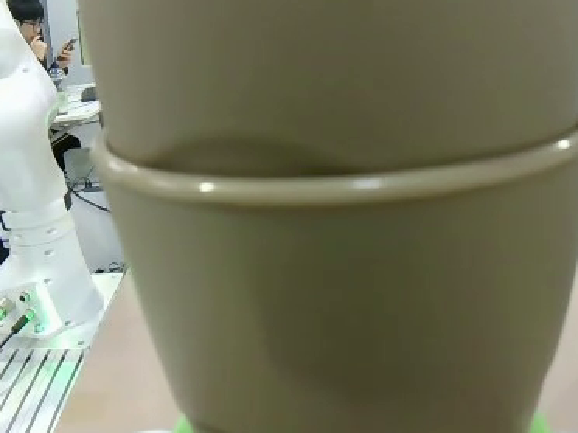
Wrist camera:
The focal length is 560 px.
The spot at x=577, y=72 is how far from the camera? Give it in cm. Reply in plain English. The spot at x=577, y=72 sits about 5.6 centimetres away.
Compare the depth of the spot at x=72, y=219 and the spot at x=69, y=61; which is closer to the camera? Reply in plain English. The spot at x=72, y=219 is in front.
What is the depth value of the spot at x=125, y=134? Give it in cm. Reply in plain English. I'd say 6.2 centimetres.
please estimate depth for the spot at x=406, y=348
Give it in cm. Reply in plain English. Roughly 6.3 centimetres from the viewpoint.
